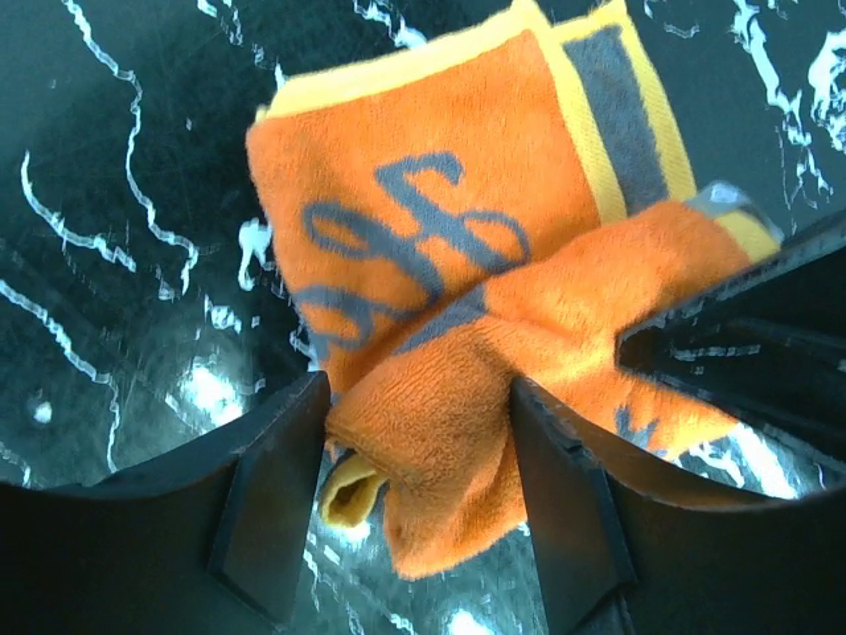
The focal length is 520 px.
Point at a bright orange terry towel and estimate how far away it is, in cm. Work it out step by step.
Pixel: (471, 192)
Opposite edges: (312, 343), (729, 197)
Size in the image = √((729 - 312)² + (343 - 197)²) = 442 px
Actual size ≈ 12.8 cm
Depth = focal length · actual size / size in the image = 520 · 12.8 / 442 = 15.1 cm
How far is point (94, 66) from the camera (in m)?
0.141
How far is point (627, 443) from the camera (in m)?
0.095
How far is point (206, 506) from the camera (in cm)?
6.8
